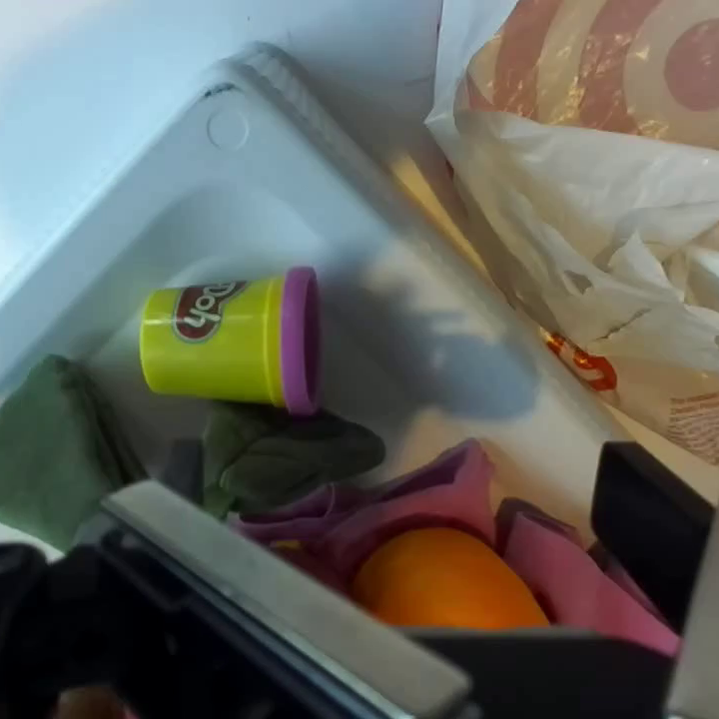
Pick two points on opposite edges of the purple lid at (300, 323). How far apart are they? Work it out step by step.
Actual size: about 4.9 cm
Edge pixels: (300, 267), (300, 414)
Apparent size = 414 - 267 = 147 px
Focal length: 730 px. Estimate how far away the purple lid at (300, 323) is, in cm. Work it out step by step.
Distance = focal length * actual size / apparent size = 730 * 4.9 / 147 = 24.3 cm
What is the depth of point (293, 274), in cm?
24.0
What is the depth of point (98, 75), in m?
0.389
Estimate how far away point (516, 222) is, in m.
0.324
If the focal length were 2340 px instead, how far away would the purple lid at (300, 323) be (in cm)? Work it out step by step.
Distance = focal length * actual size / apparent size = 2340 * 4.9 / 147 = 78.0 cm
